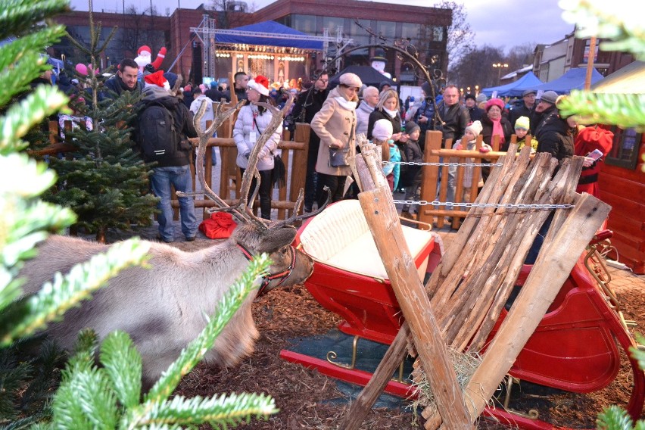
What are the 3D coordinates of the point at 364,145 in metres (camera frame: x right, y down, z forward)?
(0.25, -0.41, 2.82)

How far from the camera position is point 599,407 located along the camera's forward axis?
139 inches

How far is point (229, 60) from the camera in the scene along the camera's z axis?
28672 millimetres

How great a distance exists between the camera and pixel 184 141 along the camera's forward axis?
6.28m

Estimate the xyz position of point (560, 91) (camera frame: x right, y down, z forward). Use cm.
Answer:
(937, -487, 1853)

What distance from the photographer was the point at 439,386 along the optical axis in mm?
2441

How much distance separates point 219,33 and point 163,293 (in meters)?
25.1

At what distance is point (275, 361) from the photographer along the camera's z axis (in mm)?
3943

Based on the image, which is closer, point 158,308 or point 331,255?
point 158,308

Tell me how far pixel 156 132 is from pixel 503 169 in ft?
13.9

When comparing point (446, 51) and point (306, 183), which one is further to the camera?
point (446, 51)

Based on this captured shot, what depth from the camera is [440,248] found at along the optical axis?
4648mm

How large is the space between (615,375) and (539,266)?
980mm

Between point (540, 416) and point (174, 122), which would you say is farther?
point (174, 122)

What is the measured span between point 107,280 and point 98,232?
5.43 m

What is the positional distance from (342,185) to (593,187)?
3470 millimetres

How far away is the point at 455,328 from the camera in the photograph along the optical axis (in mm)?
3076

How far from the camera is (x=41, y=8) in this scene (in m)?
0.59

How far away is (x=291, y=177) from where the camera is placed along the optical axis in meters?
7.68

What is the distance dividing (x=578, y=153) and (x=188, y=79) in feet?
74.3

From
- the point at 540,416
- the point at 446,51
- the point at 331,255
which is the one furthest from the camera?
the point at 446,51

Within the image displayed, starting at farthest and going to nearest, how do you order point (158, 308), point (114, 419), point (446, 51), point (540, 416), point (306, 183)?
1. point (446, 51)
2. point (306, 183)
3. point (540, 416)
4. point (158, 308)
5. point (114, 419)

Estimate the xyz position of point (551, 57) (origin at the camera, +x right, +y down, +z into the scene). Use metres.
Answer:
(19.59, -13.50, 40.28)
